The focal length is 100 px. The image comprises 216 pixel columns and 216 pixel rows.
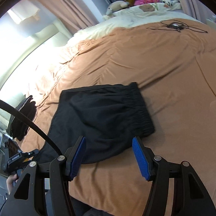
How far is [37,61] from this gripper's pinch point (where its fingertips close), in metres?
1.318

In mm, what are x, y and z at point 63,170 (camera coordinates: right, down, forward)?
(-32, 44, 61)

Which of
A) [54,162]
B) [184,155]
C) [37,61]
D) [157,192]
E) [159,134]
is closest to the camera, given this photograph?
[157,192]

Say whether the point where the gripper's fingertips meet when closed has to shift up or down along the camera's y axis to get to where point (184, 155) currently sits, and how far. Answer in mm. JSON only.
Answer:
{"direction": "down", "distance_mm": 52}

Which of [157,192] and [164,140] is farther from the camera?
[164,140]

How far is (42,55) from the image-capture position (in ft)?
3.266

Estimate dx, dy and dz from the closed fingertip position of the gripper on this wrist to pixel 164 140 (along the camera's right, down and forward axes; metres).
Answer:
(0.120, 0.030, 0.072)

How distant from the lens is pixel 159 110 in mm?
250

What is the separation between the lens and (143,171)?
0.071 m

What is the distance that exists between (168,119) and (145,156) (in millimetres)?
188

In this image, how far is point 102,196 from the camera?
175 mm

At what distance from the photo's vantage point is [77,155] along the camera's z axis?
3.13 inches

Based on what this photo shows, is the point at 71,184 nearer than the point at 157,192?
No

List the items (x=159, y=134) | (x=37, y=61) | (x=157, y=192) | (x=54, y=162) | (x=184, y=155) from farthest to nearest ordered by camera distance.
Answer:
1. (x=37, y=61)
2. (x=159, y=134)
3. (x=184, y=155)
4. (x=54, y=162)
5. (x=157, y=192)

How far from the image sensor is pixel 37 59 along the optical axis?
94.6cm

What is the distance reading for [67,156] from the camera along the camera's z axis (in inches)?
3.02

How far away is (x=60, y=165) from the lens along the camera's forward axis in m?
0.064

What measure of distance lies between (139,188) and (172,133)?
0.140 metres

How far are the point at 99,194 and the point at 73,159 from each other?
191 mm

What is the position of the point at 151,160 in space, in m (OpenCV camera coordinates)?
(0.035, 0.041, 0.071)

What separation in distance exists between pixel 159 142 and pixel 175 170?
0.534 ft

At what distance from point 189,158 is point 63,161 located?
21.6 cm

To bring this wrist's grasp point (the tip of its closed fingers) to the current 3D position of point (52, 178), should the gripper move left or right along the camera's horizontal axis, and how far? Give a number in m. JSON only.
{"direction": "left", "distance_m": 0.039}

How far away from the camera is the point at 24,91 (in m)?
0.834

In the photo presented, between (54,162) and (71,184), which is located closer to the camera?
(54,162)

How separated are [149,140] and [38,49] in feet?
4.771

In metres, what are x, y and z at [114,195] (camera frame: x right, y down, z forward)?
(0.014, 0.186, 0.167)
